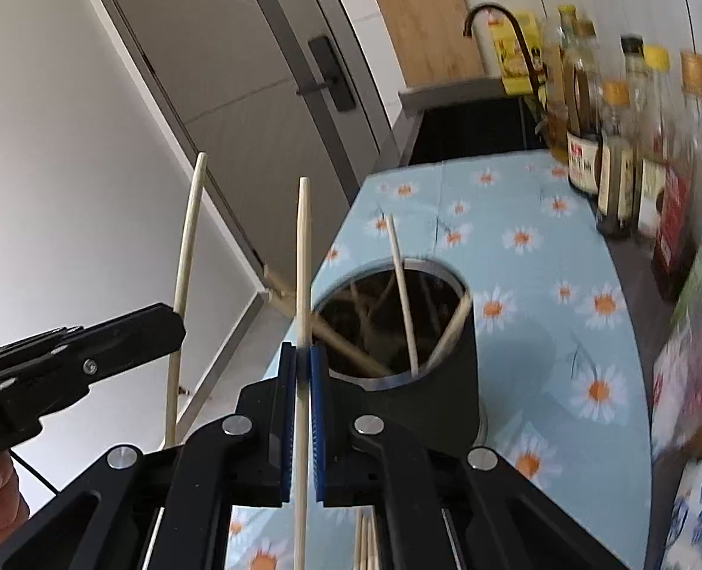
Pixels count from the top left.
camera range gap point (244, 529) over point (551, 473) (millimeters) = 41
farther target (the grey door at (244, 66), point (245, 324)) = point (245, 324)
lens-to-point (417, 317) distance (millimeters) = 264
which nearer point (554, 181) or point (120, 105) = point (554, 181)
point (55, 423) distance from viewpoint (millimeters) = 923
